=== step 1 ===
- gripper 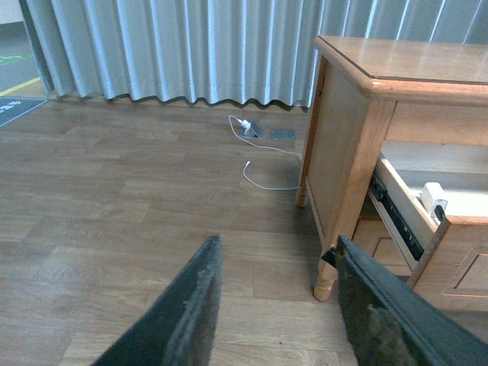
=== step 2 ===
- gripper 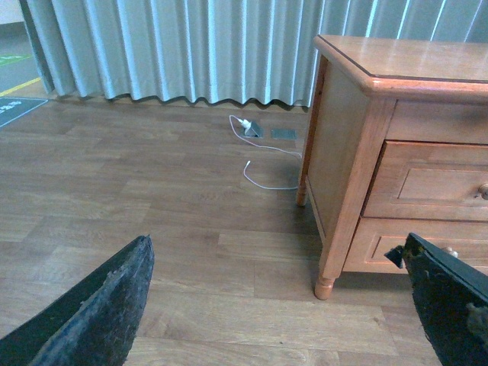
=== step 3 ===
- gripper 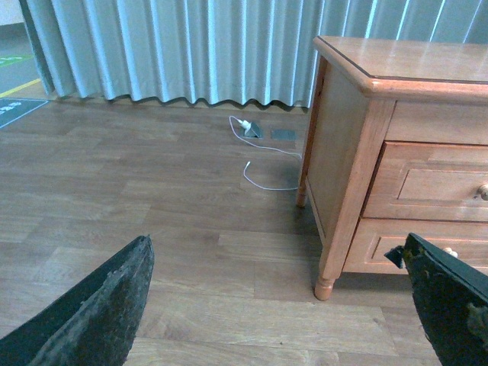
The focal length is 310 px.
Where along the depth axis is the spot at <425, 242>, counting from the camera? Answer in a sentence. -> The spot at <425, 242> sits about 0.09 m away.
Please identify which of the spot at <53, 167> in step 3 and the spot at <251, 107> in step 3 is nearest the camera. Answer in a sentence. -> The spot at <53, 167> in step 3 is closer to the camera.
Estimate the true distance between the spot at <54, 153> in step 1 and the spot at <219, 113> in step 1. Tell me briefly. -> Around 0.84 m, point to point.
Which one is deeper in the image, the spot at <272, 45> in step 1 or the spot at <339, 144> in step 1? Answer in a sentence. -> It's the spot at <272, 45> in step 1.
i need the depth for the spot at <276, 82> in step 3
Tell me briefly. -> 1.71 m, roughly.
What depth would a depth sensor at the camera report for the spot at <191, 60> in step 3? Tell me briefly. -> About 1.63 m.
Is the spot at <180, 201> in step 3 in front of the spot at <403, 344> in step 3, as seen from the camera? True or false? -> False
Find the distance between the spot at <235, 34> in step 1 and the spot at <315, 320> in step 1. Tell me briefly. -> 1.43 m
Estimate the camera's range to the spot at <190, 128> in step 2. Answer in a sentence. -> It's 1.49 m away.
